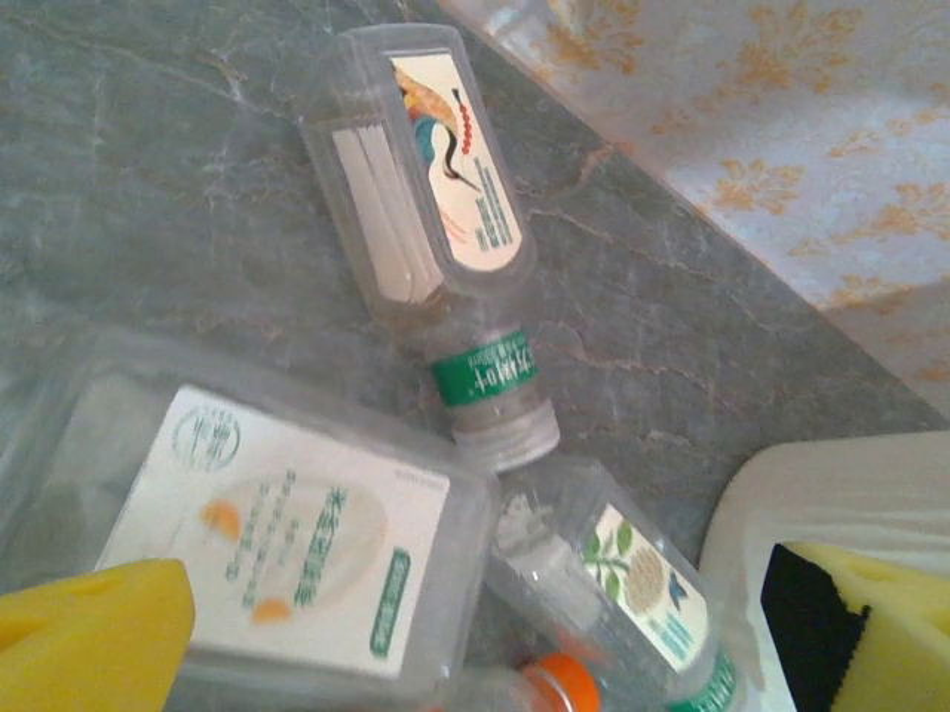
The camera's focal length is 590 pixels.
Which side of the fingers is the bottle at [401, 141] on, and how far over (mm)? 25 millimetres left
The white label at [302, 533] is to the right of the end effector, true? No
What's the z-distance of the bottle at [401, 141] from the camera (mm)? 192 millimetres
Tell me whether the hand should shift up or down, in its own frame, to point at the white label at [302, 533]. Down
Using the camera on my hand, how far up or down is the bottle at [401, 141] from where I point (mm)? 52 millimetres up
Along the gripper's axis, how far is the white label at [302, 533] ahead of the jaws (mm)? 56 millimetres
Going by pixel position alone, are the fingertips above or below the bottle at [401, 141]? Below
